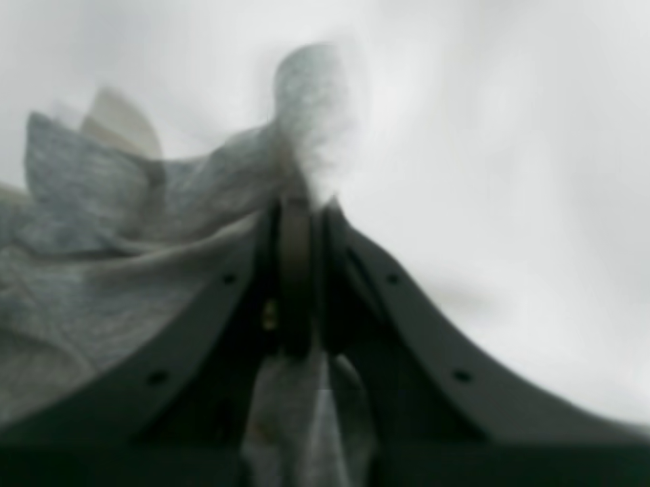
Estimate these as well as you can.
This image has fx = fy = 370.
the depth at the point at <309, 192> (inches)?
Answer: 4.4 inches
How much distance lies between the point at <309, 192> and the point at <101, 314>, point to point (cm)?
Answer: 8.1 centimeters
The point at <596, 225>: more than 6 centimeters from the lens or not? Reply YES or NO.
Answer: YES
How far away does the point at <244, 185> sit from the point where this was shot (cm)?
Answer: 11.6 centimeters
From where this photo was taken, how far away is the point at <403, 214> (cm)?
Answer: 13.2 centimeters
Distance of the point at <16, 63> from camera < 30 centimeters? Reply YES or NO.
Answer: YES
